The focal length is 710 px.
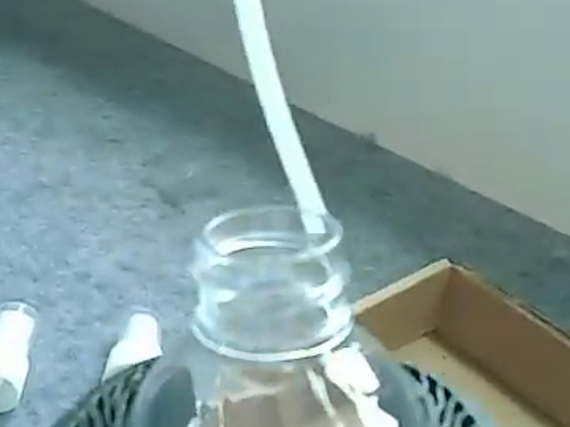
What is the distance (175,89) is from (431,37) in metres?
0.190

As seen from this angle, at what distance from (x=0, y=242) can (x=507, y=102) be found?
0.315 meters

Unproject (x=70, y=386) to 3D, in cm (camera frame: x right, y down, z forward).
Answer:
(-8.5, 6.9, 28.6)

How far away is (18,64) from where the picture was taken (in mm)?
522

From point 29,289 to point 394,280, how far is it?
0.185 meters

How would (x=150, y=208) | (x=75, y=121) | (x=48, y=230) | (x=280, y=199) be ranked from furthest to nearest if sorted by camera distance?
(x=75, y=121) → (x=280, y=199) → (x=150, y=208) → (x=48, y=230)

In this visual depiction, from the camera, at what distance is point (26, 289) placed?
12.92 inches

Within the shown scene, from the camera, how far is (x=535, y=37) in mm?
441

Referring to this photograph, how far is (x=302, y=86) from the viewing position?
54.8cm

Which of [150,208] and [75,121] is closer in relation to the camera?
[150,208]

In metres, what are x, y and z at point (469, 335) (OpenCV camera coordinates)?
(0.088, 0.058, 0.337)

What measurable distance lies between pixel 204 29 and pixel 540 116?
0.277 meters

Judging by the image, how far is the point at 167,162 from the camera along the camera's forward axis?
0.447 metres

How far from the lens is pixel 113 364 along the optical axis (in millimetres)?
273

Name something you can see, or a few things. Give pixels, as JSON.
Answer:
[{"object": "clear bottle", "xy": [269, 378]}]

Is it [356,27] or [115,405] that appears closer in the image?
[115,405]

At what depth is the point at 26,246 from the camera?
0.354 m

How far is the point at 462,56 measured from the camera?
0.470 m
